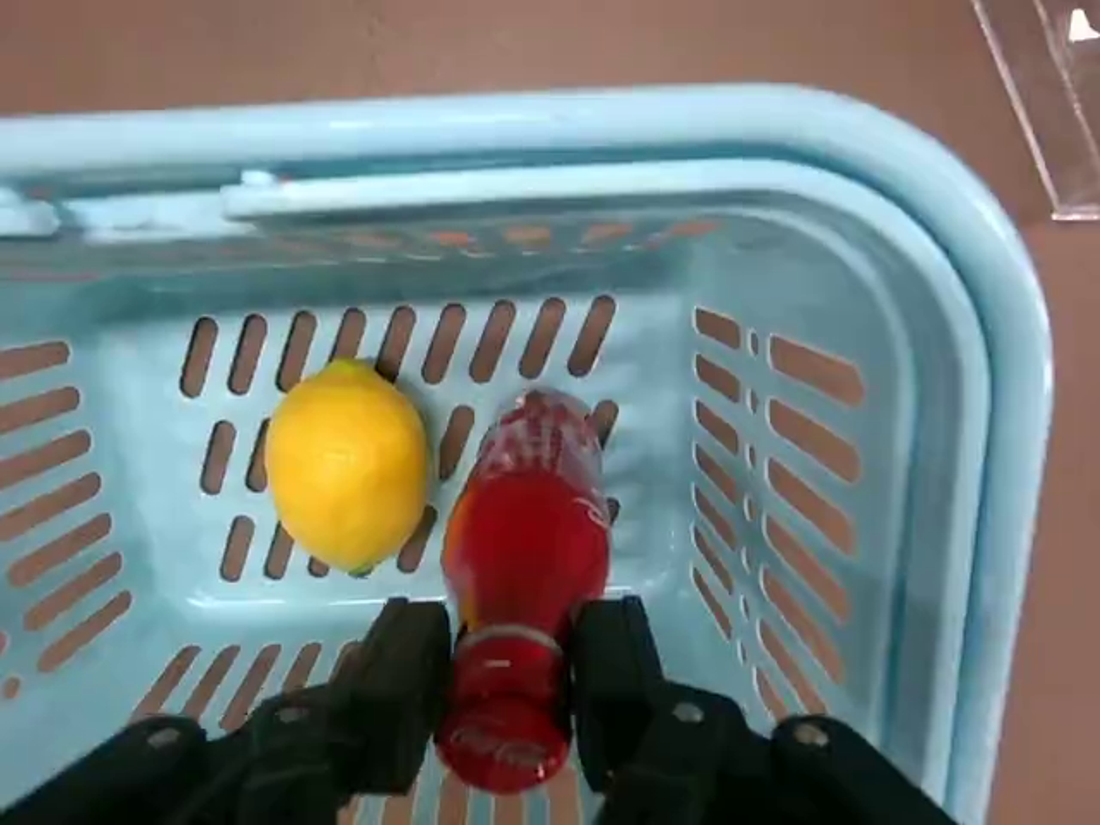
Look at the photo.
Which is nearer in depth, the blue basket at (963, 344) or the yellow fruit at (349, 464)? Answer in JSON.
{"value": "blue basket"}

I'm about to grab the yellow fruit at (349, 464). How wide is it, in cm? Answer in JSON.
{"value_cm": 7.3}

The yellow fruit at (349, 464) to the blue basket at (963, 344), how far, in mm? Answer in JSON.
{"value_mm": 203}

